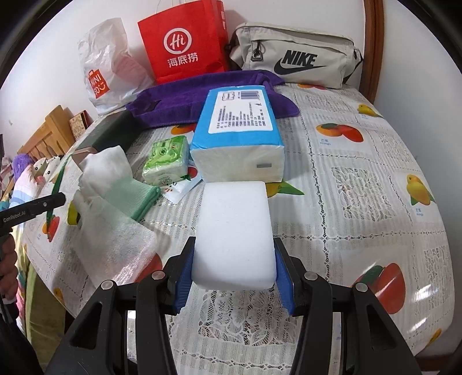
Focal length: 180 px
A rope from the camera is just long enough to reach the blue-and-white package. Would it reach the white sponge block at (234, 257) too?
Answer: yes
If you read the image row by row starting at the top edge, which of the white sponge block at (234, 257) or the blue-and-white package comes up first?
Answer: the blue-and-white package
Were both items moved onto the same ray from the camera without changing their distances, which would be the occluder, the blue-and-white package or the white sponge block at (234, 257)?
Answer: the white sponge block
